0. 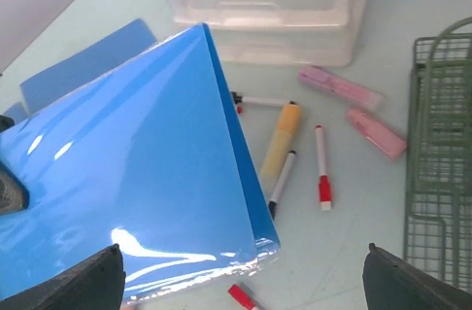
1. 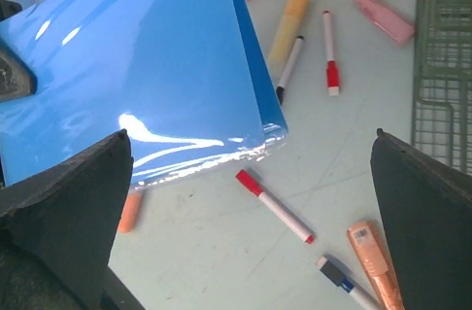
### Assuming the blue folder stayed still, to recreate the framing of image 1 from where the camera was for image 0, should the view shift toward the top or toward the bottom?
toward the bottom

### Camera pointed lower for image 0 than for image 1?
no

